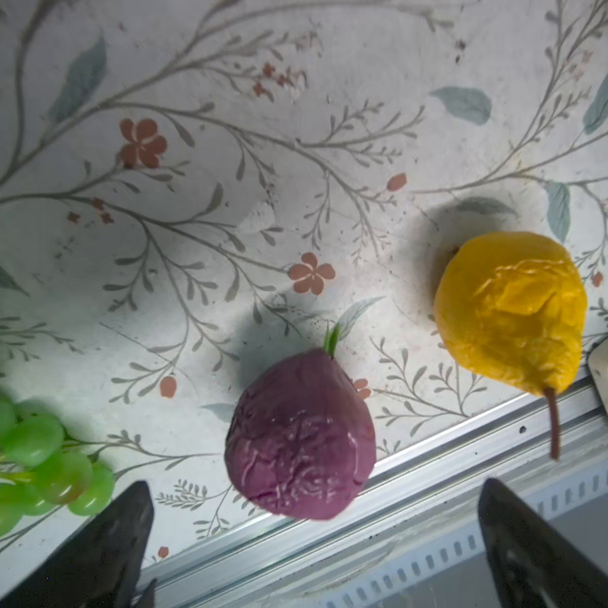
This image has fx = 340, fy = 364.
If one sentence says the yellow fruit located at (511, 311) is not left of centre and another says the yellow fruit located at (511, 311) is not right of centre, which sentence is wrong, the second or the first? -> The second.
To come at the yellow fruit located at (511, 311) from its side facing the gripper, should you approach it from its right or left, in the camera's view? -> Left.
